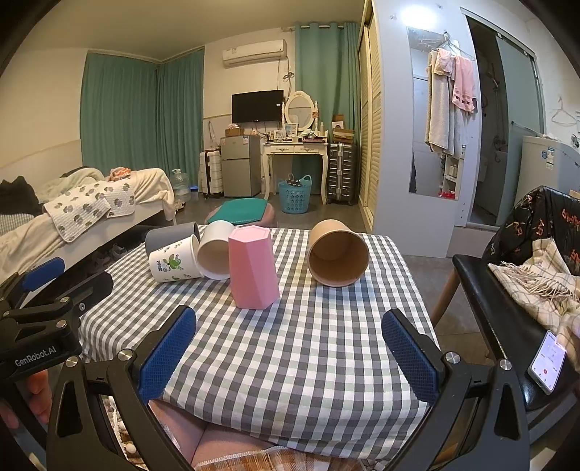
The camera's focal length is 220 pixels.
Find the distance between the spot at pixel (x=288, y=372) and the camera.
0.19 metres
Find the distance between the spot at pixel (x=358, y=97) and the camera.
2.27 metres
Find the distance between the spot at pixel (x=270, y=182) and the camera.
2.75 metres
Find the distance between the spot at pixel (x=290, y=73) and the camera.
2.34 metres
